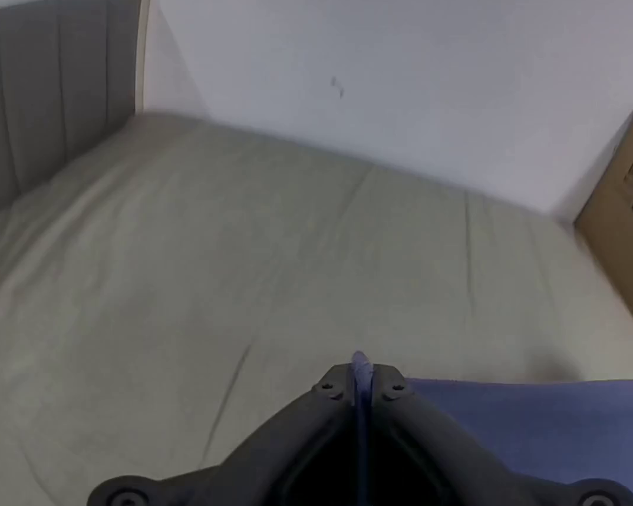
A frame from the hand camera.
**Depth-wise, the point at (393, 336) or the point at (251, 121): which comes first?**
The point at (393, 336).

**Please tell me whether the point at (149, 228) or the point at (543, 36) is farther from the camera.**
The point at (543, 36).

**How far is the point at (607, 57) from where the picture was taken? Roughly is fine. Say it as you would aloud.**
Fifty-eight centimetres.

**What is the distance between the camera and the point at (261, 313)? Roughly is fine. Say it as you would aloud.**
Forty-six centimetres.

**How much distance separates the camera from the point at (479, 180)? Roughly is fine. Say it as you would aloud.**
Ninety-two centimetres.

